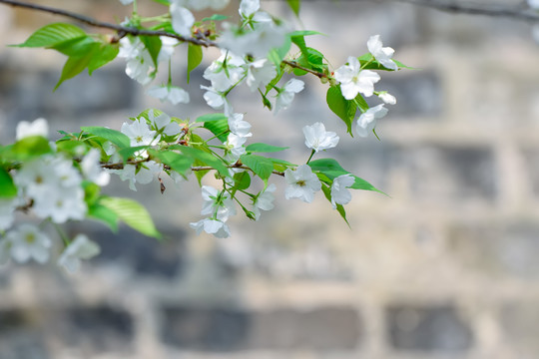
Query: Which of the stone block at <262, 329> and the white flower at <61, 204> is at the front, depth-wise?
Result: The white flower
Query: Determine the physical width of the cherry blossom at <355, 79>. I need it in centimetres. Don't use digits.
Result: Three centimetres
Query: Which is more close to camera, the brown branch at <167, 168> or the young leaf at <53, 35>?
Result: The young leaf
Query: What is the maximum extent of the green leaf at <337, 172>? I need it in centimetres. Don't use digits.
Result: Seven centimetres
